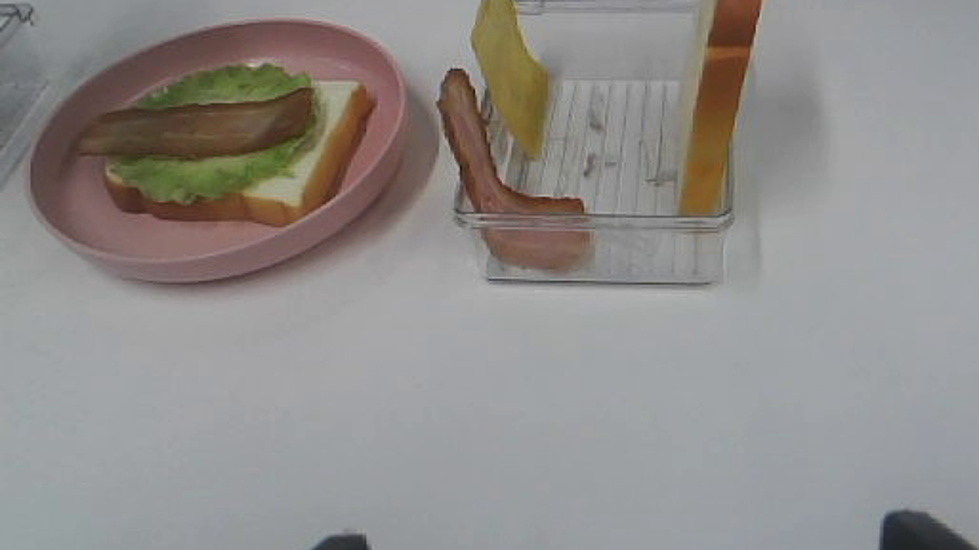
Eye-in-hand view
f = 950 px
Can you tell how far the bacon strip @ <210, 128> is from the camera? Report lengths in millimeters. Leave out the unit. 526
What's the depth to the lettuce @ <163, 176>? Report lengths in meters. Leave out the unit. 0.508
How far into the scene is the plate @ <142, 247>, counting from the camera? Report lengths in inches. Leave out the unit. 19.8
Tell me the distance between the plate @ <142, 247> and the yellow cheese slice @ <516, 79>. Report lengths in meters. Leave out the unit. 0.218
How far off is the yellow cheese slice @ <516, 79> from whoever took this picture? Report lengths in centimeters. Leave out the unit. 53.2
